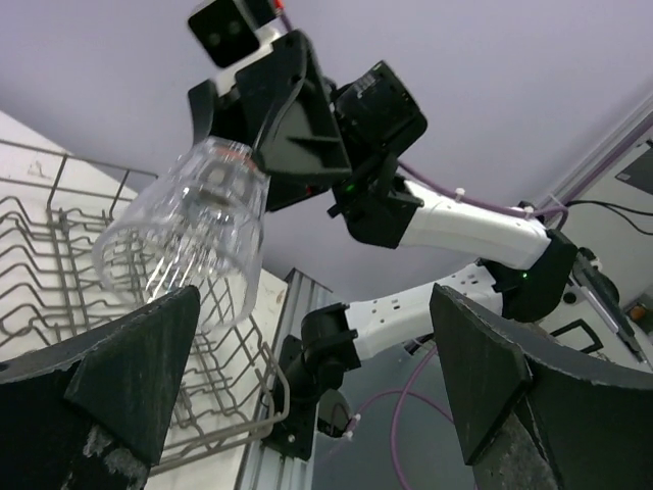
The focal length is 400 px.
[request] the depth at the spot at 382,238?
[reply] Its depth is about 39.4 cm.
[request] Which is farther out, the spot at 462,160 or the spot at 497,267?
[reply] Probably the spot at 462,160.
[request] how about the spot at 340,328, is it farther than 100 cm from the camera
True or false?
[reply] False
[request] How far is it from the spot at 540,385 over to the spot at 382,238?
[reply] Around 32.5 cm.
